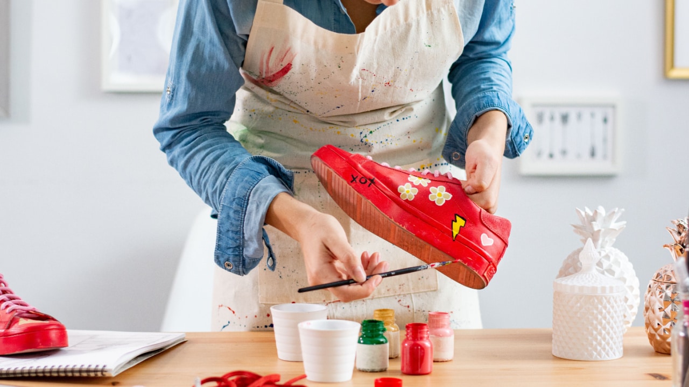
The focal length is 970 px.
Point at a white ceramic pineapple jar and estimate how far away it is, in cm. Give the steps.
Pixel: (588, 312)
Edges: (587, 359), (588, 239)
Size in pixels = sqrt((588 - 587)^2 + (359 - 239)^2) = 120 px
Physical size: about 14.5 cm
Depth = focal length * physical size / size in pixels = 970 * 14.5 / 120 = 117.2 cm
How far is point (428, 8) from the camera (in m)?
1.323
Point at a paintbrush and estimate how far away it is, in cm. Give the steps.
Pixel: (382, 274)
Edges: (298, 291), (458, 261)
Size in pixels = sqrt((458 - 298)^2 + (291 - 261)^2) = 163 px
Physical size: about 18.9 cm
Depth = focal length * physical size / size in pixels = 970 * 18.9 / 163 = 112.5 cm
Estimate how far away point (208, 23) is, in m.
1.250
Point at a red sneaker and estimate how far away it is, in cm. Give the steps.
Pixel: (417, 213)
Edges: (310, 158), (499, 258)
Size in pixels = sqrt((499 - 310)^2 + (258 - 158)^2) = 214 px
Physical size: about 26.5 cm
Depth = focal length * physical size / size in pixels = 970 * 26.5 / 214 = 120.1 cm
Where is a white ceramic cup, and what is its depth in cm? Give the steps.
Pixel: (329, 349)
Edges: (328, 382), (330, 320)
Size in pixels = sqrt((330 - 328)^2 + (382 - 320)^2) = 62 px
Physical size: about 7.0 cm
Depth = focal length * physical size / size in pixels = 970 * 7.0 / 62 = 109.5 cm
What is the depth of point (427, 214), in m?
1.190
